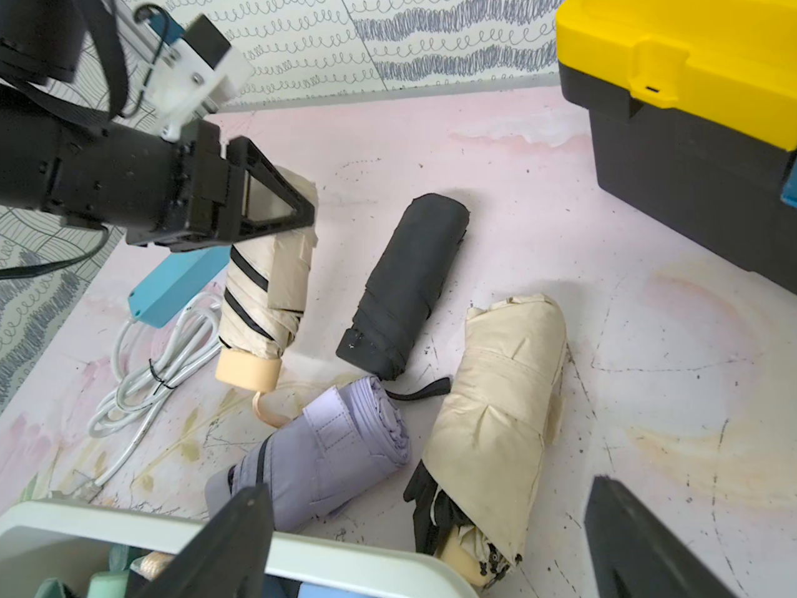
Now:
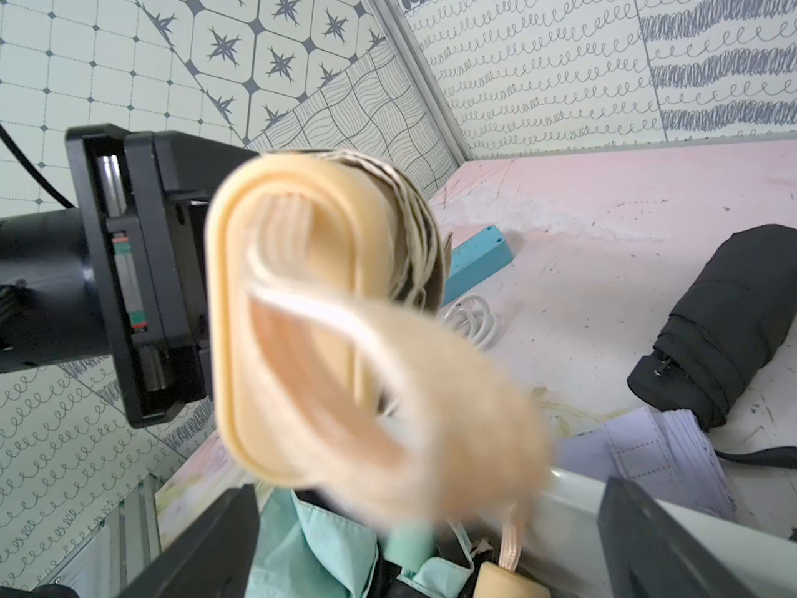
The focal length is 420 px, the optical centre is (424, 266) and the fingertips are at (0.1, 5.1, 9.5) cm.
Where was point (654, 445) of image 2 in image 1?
[341, 417]
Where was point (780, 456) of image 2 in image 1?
[437, 388]
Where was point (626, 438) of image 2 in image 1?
[321, 417]
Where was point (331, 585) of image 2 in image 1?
out of view
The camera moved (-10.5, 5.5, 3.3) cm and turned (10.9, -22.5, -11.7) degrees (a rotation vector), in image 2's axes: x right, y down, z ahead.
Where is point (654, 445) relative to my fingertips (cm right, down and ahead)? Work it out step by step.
Same point in image 1: (341, 417)
Lens distortion: small
Corrected for the turn = (341, 417) rotated by (-10.9, 22.5, 11.7) degrees = (467, 507)
Parallax in x = 467 - 654 = -187 px
Pixels from centre = 467 - 424 = 43 px
Depth = (focal length * move right - pixels from centre * move ahead) / parallax = (420 * (-10.5) - 43 * 3.3) / (-187) = (-4410 - 141.9) / (-187) = -4551.9 / (-187) = 24.3 cm
Right of the camera: about 13.4 cm
Down from the camera: about 9.7 cm
From the fingertips = (right, down, depth) - fingertips = (13.4, 9.7, 24.3) - (0.1, 5.1, 9.5) = (13.3, 4.6, 14.8) cm
Between the fingers? no
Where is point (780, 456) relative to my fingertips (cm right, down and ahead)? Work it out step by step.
Same point in image 1: (437, 388)
Lens distortion: small
Corrected for the turn = (437, 388) rotated by (-10.9, 22.5, 11.7) degrees = (581, 516)
Parallax in x = 581 - 780 = -199 px
Pixels from centre = 581 - 424 = 157 px
Depth = (focal length * move right - pixels from centre * move ahead) / parallax = (420 * (-10.5) - 157 * 3.3) / (-199) = (-4410 - 518.1) / (-199) = -4928.1 / (-199) = 24.8 cm
Right of the camera: about 21.1 cm
Down from the camera: about 10.5 cm
From the fingertips = (right, down, depth) - fingertips = (21.1, 10.5, 24.8) - (0.1, 5.1, 9.5) = (21.0, 5.4, 15.3) cm
Between the fingers? no
